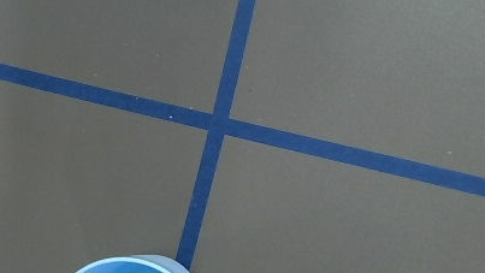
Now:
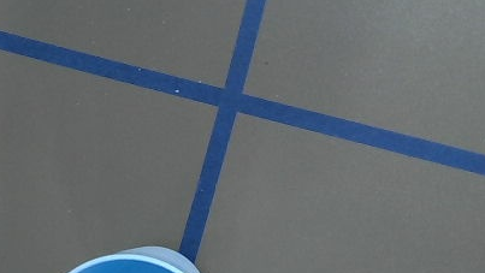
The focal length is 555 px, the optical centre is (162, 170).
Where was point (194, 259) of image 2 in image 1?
[189, 266]
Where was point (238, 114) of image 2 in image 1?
[226, 137]
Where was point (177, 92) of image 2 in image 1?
[171, 117]
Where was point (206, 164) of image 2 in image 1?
[198, 181]
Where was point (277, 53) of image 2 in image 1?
[259, 81]
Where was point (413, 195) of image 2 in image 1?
[383, 206]
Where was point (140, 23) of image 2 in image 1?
[136, 56]
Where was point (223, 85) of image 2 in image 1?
[211, 111]
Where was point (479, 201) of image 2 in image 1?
[443, 211]
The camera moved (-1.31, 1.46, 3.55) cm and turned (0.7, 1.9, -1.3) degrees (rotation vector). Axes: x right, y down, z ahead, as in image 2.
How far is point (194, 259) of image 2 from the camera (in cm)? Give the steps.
Same point in image 1: (189, 266)
Lens distortion: small
With the camera's turn undone = (189, 266) rotated by (-0.7, -1.9, 1.3) degrees = (168, 273)
Parallax in x = 168 − 194 = -26 px
Pixels from centre = 168 − 162 = 6 px
Depth = (focal length × move right − pixels from centre × move ahead) ÷ parallax = (555 × (-1.31) − 6 × 3.55) ÷ (-26) = (-727.05 − 21.3) ÷ (-26) = -748.35 ÷ (-26) = 28.8 cm
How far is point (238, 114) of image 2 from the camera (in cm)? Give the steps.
Same point in image 1: (226, 137)
Lens distortion: small
With the camera's turn undone = (226, 137) rotated by (-0.7, -1.9, 1.3) degrees = (208, 145)
Parallax in y = 145 − 114 = 31 px
Pixels from centre = 145 − 170 = -25 px
Depth = (focal length × move down − pixels from centre × move ahead) ÷ parallax = (555 × 1.46 − (-25) × 3.55) ÷ 31 = (810.3 − (-88.75)) ÷ 31 = 899.05 ÷ 31 = 29.0 cm
